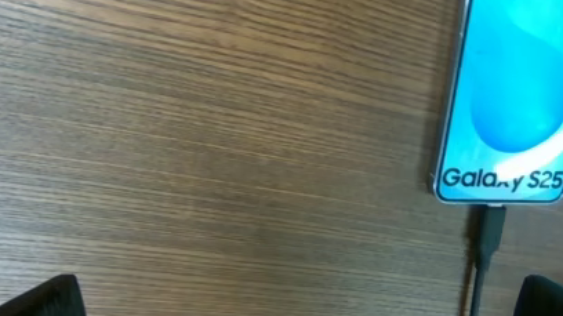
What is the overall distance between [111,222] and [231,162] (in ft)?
0.184

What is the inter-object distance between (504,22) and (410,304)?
5.59 inches

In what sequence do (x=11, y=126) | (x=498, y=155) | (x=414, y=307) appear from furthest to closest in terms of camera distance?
(x=414, y=307), (x=498, y=155), (x=11, y=126)

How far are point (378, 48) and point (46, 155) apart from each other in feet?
0.462

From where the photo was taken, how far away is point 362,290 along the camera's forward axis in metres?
0.220

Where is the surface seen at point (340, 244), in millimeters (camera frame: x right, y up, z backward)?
(28, -41, -211)

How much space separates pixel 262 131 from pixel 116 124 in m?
0.058

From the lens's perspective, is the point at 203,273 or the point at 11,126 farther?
the point at 203,273

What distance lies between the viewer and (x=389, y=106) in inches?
7.64

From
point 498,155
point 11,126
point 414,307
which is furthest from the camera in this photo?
point 414,307

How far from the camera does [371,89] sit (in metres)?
0.191

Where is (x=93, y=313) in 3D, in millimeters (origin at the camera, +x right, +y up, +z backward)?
(-82, -68, -203)

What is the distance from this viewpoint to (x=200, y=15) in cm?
17.2

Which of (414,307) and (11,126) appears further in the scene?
(414,307)

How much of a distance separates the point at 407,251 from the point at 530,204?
0.223 ft

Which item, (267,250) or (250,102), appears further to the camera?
(267,250)

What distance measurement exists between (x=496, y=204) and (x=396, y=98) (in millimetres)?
76

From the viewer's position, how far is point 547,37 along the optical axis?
0.614 feet

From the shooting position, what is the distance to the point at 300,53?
182 millimetres

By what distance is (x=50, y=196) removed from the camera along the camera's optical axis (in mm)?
185

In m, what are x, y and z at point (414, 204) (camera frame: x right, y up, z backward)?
(0.063, -0.022, -0.210)

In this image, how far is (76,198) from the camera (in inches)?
7.35

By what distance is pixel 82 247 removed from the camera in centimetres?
19.3
